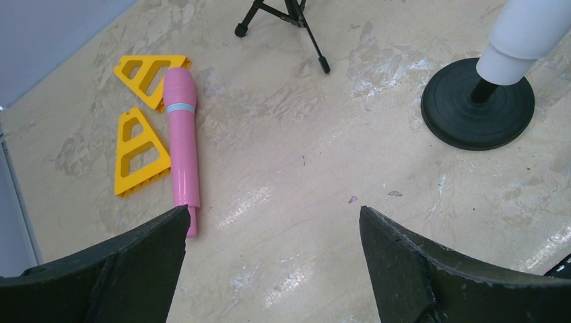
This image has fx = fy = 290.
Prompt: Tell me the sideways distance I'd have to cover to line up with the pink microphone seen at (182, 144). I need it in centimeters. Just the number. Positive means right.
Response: -13.1

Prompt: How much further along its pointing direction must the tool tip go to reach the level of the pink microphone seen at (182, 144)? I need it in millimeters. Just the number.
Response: 188

